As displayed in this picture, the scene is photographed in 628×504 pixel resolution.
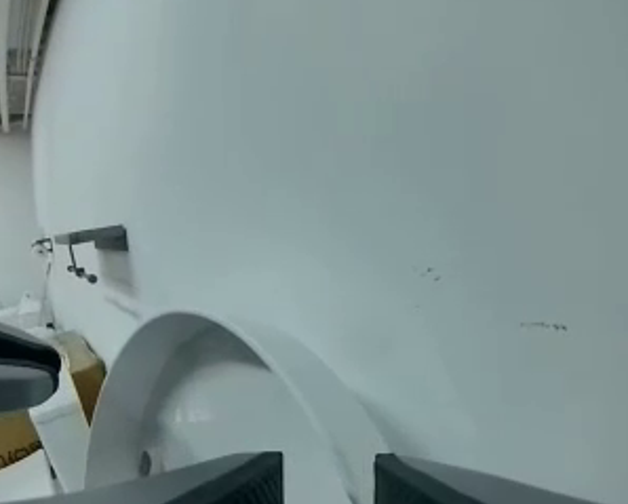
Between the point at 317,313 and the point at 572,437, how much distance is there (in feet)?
0.618

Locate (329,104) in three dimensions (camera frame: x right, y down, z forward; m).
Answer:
(0.010, -0.104, 0.218)

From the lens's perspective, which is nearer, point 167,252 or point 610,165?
point 610,165

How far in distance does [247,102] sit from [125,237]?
1.343ft

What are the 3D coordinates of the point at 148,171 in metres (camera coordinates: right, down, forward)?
(-0.242, -0.122, 0.444)

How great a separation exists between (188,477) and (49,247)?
2.539 metres

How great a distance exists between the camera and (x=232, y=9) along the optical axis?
11.18 inches

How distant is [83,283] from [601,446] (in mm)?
1276

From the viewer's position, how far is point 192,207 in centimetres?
35.9

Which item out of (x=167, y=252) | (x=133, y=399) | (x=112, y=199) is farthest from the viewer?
(x=112, y=199)

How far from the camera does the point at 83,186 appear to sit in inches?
31.36

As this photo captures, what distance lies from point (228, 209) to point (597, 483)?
35.5 centimetres

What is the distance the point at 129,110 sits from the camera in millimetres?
490

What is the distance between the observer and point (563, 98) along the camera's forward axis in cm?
12.3

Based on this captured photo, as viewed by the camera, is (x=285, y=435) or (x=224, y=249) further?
(x=224, y=249)

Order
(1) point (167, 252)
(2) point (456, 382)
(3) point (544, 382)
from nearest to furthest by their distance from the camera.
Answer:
(3) point (544, 382) < (2) point (456, 382) < (1) point (167, 252)

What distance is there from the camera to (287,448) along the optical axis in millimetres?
175

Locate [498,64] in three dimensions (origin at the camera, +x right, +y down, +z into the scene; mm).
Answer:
(93, -100, 142)

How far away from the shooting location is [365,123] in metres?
0.200

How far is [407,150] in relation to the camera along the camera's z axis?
7.19 inches

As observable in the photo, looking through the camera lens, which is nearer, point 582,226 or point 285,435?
point 582,226

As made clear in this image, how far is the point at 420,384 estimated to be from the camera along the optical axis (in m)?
0.186

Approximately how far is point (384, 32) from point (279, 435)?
26.5 cm
